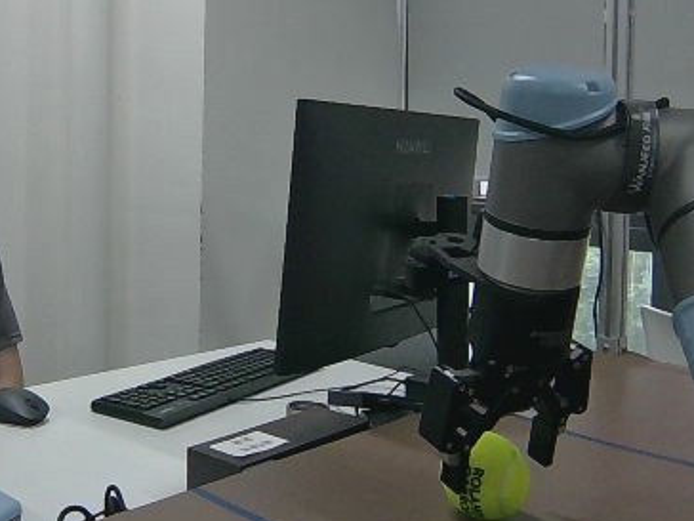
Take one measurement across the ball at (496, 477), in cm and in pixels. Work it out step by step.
Physical size ~ 6.4 cm
Edges: (467, 515), (517, 450)
Apparent size = sqrt((517 - 467)**2 + (515 - 450)**2) = 82 px
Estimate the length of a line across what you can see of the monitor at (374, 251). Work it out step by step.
Physical size ~ 31.7 cm
Edges: (364, 354), (388, 109)
Apparent size = sqrt((388 - 364)**2 + (354 - 109)**2) = 246 px
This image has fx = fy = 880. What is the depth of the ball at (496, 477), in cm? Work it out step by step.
Depth = focal length * physical size / apparent size = 880 * 6.4 / 82 = 68.7 cm
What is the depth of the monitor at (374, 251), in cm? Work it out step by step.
Depth = focal length * physical size / apparent size = 880 * 31.7 / 246 = 113.4 cm
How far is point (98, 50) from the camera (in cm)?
252.5
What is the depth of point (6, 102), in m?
2.559
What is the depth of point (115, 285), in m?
2.575
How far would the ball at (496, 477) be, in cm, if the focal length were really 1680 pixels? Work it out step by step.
Depth = focal length * physical size / apparent size = 1680 * 6.4 / 82 = 131.1 cm
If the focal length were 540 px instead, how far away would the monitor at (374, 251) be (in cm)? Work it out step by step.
Depth = focal length * physical size / apparent size = 540 * 31.7 / 246 = 69.6 cm
